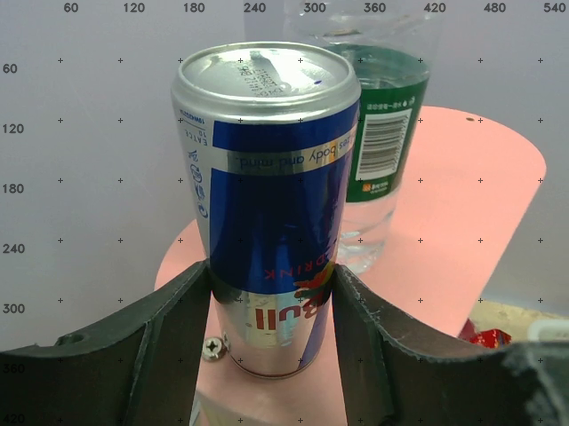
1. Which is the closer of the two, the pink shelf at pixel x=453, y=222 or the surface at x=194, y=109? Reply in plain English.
Should be the surface at x=194, y=109.
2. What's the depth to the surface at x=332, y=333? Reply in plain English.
Roughly 182 mm.
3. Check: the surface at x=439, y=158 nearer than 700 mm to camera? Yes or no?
Yes
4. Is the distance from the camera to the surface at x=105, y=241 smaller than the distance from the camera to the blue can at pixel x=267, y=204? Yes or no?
No
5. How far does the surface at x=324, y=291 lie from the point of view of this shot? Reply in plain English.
140 mm or so.
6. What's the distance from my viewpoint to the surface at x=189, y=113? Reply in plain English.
86 mm from the camera.
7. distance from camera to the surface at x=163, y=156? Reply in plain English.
That's 355 mm.
